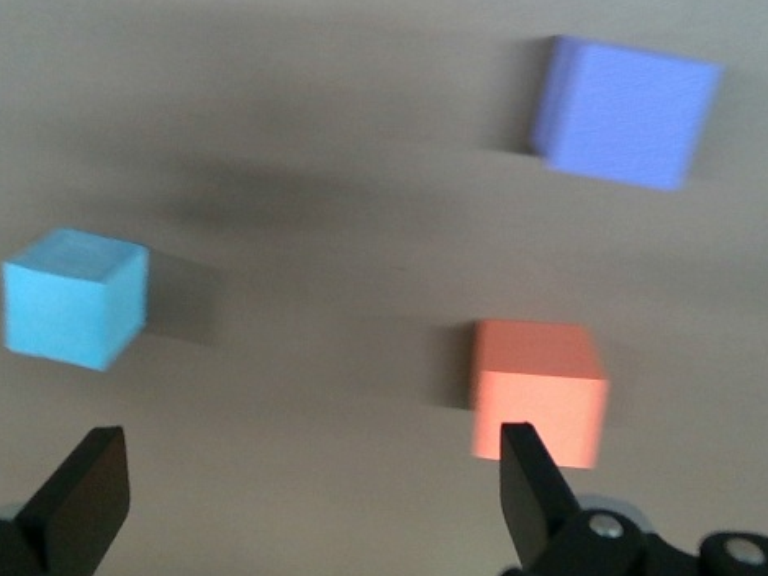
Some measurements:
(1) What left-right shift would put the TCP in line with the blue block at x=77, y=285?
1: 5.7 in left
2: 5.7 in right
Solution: 1
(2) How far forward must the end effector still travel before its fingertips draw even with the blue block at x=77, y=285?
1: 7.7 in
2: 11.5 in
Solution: 1
